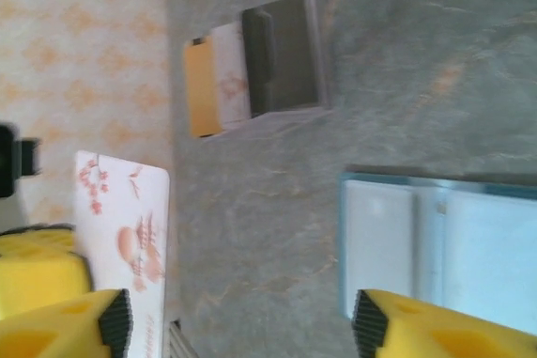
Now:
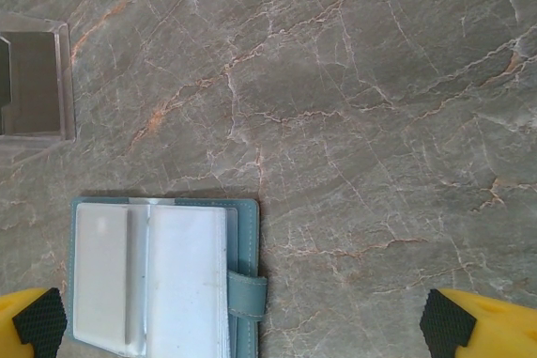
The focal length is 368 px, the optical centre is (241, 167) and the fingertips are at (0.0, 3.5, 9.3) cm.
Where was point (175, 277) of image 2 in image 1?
[486, 286]
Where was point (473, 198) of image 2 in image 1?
out of view
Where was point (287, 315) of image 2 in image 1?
out of view
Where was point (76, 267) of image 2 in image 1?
[347, 246]
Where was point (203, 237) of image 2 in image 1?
[533, 240]
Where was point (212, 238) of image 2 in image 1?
out of view
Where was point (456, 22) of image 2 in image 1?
out of view
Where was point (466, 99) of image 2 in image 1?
out of view
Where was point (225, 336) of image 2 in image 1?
out of view
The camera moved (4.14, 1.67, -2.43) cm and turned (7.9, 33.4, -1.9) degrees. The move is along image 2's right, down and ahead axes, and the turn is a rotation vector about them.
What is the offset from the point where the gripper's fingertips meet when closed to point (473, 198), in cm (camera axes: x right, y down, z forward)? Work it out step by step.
Same point in image 1: out of view, so can't triangulate
Depth by eye ≈ 15.1 cm
Right of the camera = (x - centre x) × depth / focal length = (473 - 241) × 15.1 / 368 = 9.5 cm
Down from the camera = (y - centre y) × depth / focal length = (198 - 167) × 15.1 / 368 = 1.3 cm
From the fingertips = (right, down, depth) - fingertips = (9.5, 1.3, 15.1) - (0.0, 3.5, 9.3) = (9.5, -2.2, 5.8) cm
If I closed now, would that point be between the fingertips? no
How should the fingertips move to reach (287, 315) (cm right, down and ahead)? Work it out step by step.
Same point in image 1: out of view, so can't triangulate
Depth by eye ≈ 18.9 cm
Right of the camera = (x - centre x) × depth / focal length = (287 - 241) × 18.9 / 368 = 2.4 cm
Down from the camera = (y - centre y) × depth / focal length = (315 - 167) × 18.9 / 368 = 7.6 cm
From the fingertips = (right, down, depth) - fingertips = (2.4, 7.6, 18.9) - (0.0, 3.5, 9.3) = (2.4, 4.1, 9.6) cm
If I closed now, would that point be between the fingertips? no
